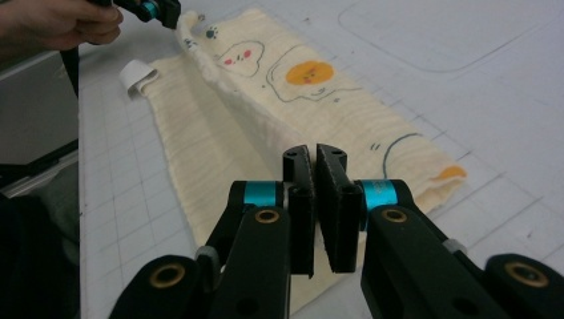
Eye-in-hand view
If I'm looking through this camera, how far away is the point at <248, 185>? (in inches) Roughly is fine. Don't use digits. three inches
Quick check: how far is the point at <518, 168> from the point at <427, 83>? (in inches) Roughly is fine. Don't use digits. three inches
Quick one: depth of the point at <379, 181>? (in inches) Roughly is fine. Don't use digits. three inches
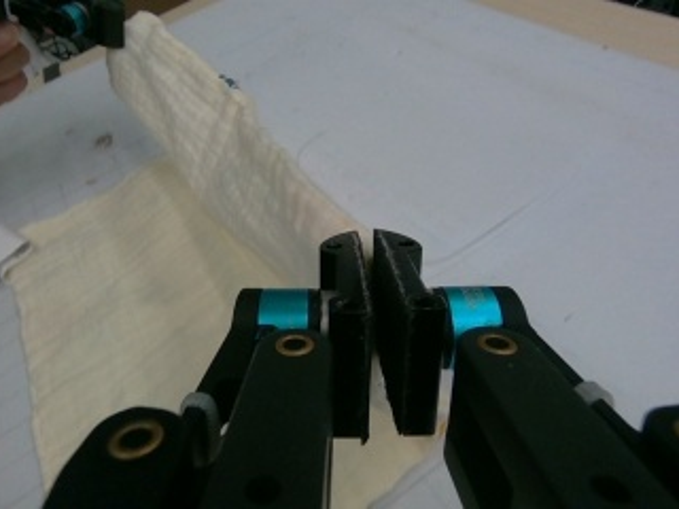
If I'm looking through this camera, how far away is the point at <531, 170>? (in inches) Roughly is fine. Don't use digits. eleven inches
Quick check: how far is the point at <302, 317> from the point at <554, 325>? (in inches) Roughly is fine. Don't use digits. six inches
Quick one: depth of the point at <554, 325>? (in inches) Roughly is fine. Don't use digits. eight inches
